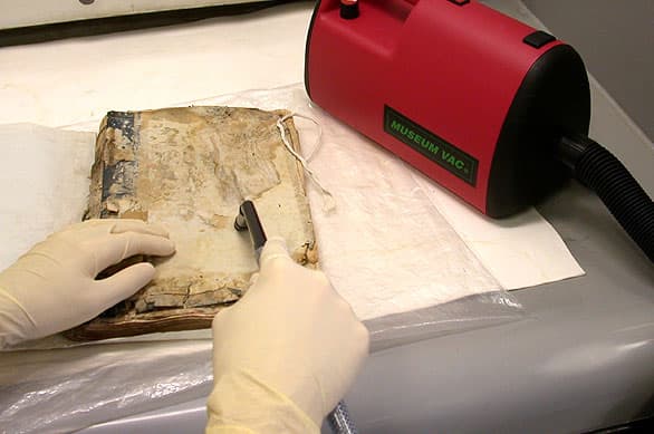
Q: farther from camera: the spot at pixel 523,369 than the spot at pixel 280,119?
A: no
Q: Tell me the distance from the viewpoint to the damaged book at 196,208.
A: about 1095 mm
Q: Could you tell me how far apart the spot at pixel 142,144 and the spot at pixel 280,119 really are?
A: about 157 mm
